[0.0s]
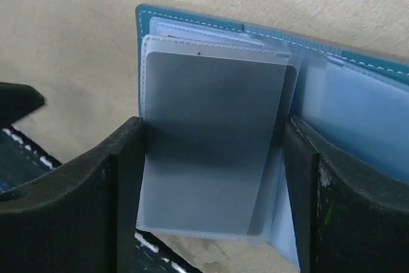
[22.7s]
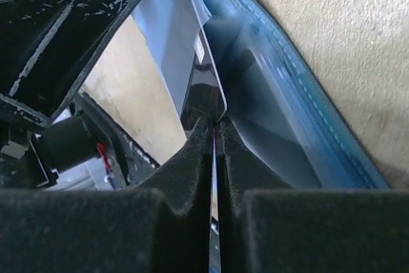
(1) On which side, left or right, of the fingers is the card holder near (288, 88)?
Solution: right
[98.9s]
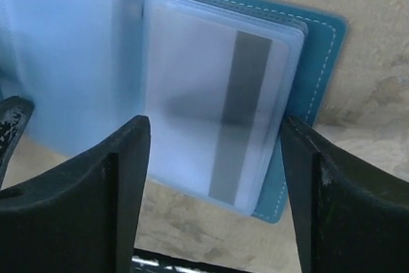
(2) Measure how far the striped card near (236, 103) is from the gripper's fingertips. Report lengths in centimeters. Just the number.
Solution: 1
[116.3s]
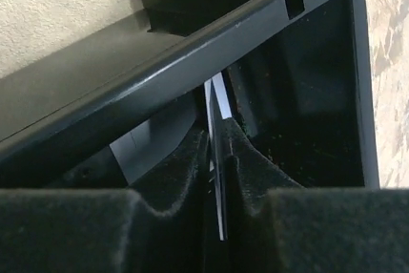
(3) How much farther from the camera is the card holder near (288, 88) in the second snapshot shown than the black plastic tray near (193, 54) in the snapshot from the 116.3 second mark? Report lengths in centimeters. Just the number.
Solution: 4
